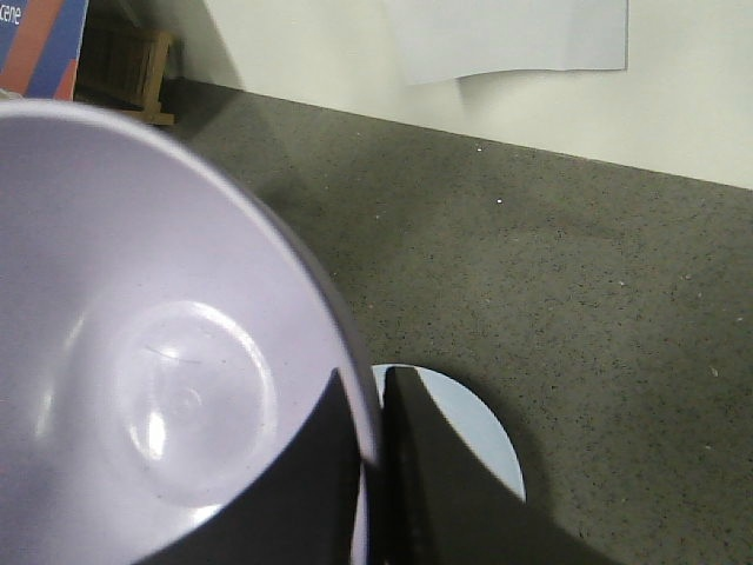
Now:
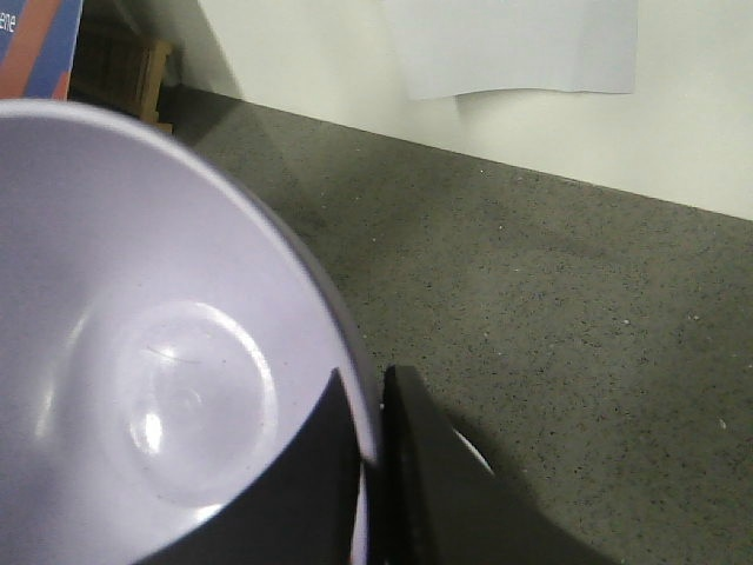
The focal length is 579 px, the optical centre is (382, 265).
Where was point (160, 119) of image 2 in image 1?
[163, 109]
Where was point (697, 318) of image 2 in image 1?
[688, 277]
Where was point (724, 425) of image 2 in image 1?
[716, 373]
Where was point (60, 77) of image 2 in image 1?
[67, 65]
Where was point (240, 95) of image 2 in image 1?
[240, 86]
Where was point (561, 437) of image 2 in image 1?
[562, 390]
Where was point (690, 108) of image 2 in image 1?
[678, 79]
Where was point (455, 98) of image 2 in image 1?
[454, 81]
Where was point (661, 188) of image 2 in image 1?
[652, 159]
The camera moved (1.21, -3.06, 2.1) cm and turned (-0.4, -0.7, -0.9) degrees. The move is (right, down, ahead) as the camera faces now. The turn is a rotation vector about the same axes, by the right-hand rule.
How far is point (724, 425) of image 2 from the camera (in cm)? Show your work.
Match in image 1: (716, 373)
Lens distortion: small
With the camera's turn undone = (716, 373) rotated by (0.4, 0.7, 0.9) degrees = (723, 375)
Parallax in y = 375 - 425 = -50 px
Pixels from centre = 375 - 265 = 110 px
Depth = (focal length × move down - pixels from centre × move ahead) / parallax = (579 × (-3.06) - 110 × 2.1) / (-50) = (-1771.74 - 231) / (-50) = -2002.74 / (-50) = 40.1 cm
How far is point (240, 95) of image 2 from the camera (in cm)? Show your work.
Match in image 1: (240, 86)
Lens distortion: small
With the camera's turn undone = (240, 86) rotated by (0.4, 0.7, 0.9) degrees = (250, 80)
Parallax in y = 80 - 95 = -15 px
Pixels from centre = 80 - 265 = -185 px
Depth = (focal length × move down - pixels from centre × move ahead) / parallax = (579 × (-3.06) - (-185) × 2.1) / (-15) = (-1771.74 - (-388.5)) / (-15) = -1383.24 / (-15) = 92.2 cm
